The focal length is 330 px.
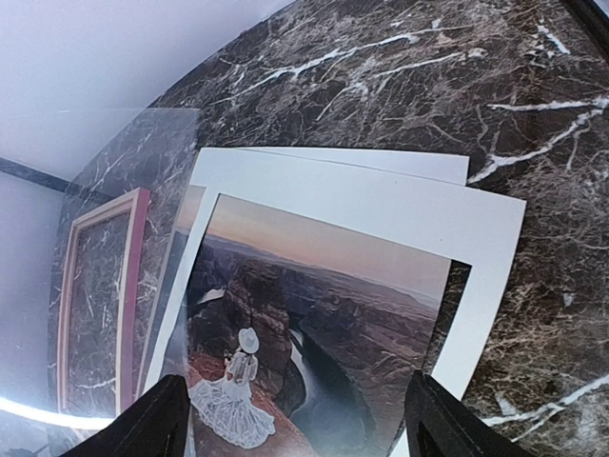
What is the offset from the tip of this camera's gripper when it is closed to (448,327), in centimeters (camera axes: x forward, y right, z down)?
(9.4, 9.7, 1.1)

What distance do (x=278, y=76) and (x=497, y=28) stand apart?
238 mm

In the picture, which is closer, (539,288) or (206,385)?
(539,288)

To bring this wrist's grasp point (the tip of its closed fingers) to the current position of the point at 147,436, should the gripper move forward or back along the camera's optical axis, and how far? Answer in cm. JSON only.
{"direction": "back", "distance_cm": 3.0}

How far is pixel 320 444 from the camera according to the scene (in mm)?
210

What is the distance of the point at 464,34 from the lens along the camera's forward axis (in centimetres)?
22.5

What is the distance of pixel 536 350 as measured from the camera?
151 mm

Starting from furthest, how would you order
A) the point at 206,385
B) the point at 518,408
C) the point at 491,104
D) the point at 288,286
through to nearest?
the point at 206,385 > the point at 288,286 > the point at 491,104 > the point at 518,408

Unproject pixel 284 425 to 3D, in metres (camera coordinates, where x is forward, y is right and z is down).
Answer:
(0.231, -0.009, 0.158)

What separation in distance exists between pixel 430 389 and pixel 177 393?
7.4 centimetres

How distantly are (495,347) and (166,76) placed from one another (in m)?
0.613

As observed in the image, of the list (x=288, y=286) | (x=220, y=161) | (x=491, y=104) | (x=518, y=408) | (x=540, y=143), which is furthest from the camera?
(x=220, y=161)

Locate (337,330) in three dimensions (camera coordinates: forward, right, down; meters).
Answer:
(0.230, 0.030, 0.074)

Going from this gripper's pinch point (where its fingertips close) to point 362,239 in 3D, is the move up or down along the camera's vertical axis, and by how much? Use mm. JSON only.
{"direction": "up", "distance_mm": 44}

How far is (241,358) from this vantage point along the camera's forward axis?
10.71 inches

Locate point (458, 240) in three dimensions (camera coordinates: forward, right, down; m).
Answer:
(0.197, 0.107, 0.007)

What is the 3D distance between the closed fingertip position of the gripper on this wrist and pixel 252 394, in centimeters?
18.9

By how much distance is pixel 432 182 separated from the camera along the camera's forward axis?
21.7cm

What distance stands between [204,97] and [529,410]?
19.57 inches

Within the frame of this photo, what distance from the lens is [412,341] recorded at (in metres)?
0.198

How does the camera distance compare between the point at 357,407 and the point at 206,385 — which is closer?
the point at 357,407

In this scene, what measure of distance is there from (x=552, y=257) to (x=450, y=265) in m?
0.070

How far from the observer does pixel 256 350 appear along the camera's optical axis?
26.5cm

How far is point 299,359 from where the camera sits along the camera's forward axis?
0.240 m

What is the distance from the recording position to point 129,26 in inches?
15.74

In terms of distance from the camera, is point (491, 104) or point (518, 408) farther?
point (491, 104)

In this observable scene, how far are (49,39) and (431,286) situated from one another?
0.647m
